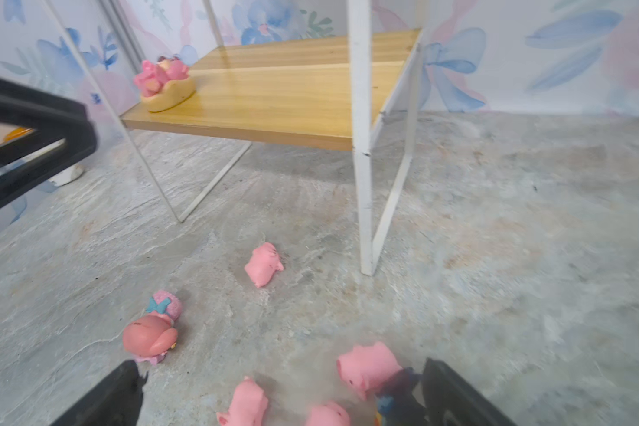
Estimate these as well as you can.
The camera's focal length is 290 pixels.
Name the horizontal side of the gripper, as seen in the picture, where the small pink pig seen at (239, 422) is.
left
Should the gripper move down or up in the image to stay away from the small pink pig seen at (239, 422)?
up
